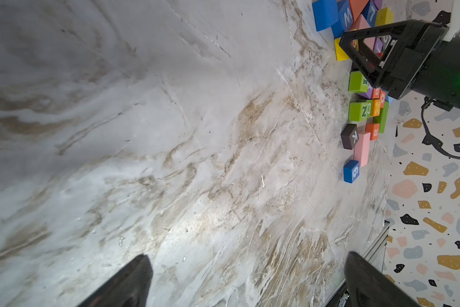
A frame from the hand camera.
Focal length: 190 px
Relative to the hand, does the block at (324, 6) fall on the left or right?
Right.

Would the hand remain short of the block at (324, 6) following a 5.3 inches forward move along its axis?
Yep.

